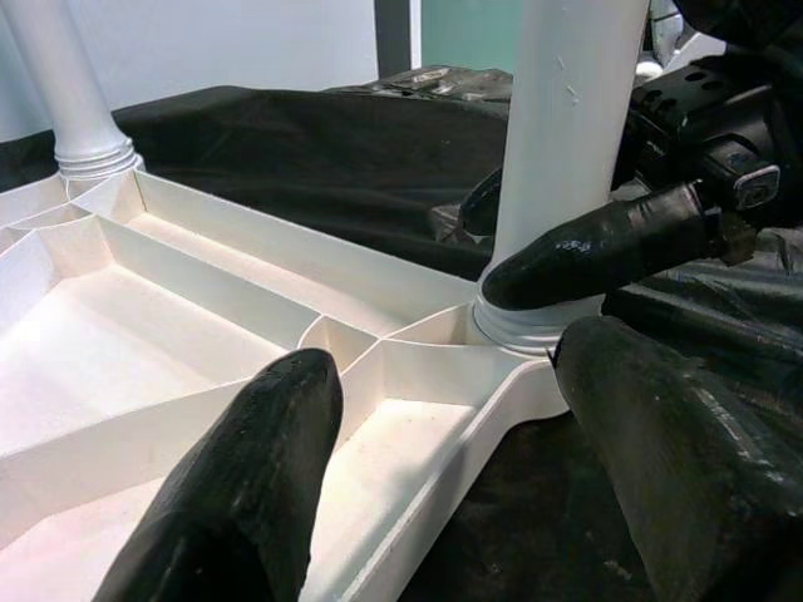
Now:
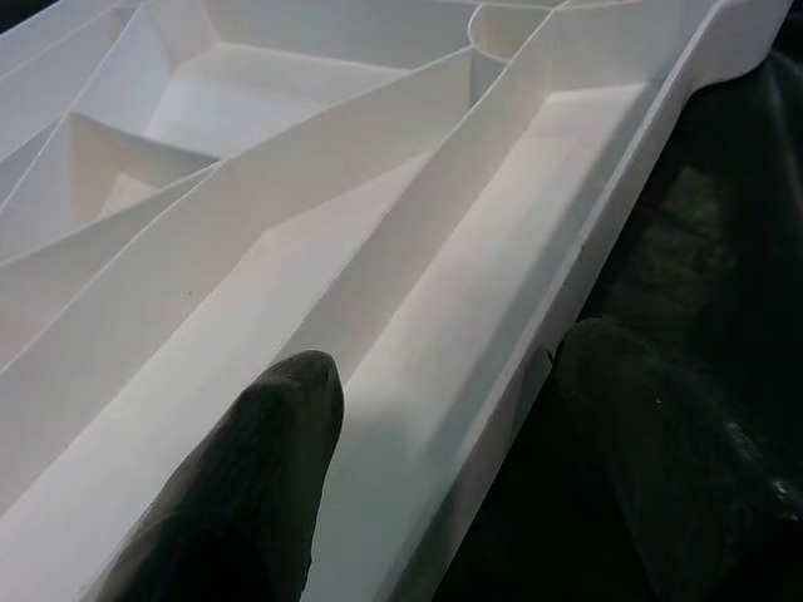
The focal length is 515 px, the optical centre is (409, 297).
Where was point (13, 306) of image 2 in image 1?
out of view
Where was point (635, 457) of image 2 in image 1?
on the gripper
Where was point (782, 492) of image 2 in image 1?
on the gripper
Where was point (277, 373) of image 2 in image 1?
on the gripper
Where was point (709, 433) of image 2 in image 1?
on the gripper
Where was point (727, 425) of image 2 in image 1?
on the gripper
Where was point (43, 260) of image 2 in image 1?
out of view
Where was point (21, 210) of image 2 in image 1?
out of view
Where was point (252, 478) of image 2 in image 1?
on the gripper
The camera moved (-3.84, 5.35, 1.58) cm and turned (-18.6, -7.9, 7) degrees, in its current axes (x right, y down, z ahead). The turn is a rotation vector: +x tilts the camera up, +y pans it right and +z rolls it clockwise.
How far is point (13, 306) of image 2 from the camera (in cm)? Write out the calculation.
Same point in image 1: out of view, so can't triangulate
Estimated depth ≈ 14.6 cm
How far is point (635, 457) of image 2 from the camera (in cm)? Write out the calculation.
Same point in image 1: it moves with the camera, so can't triangulate
Estimated depth ≈ 7.5 cm
